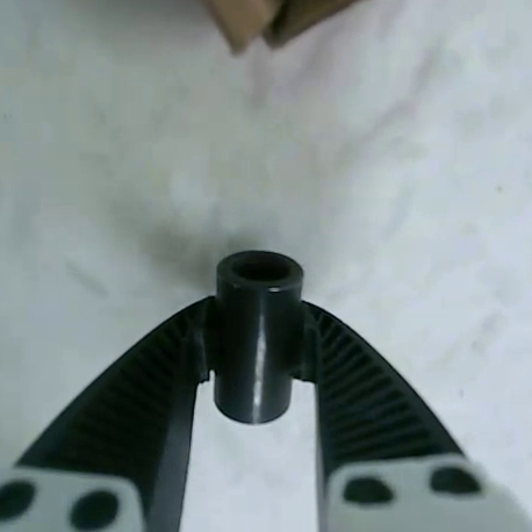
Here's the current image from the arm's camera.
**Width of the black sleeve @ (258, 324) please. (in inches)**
0.8 inches

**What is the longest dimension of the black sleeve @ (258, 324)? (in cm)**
4.1 centimetres

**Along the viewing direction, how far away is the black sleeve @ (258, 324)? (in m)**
0.115 metres

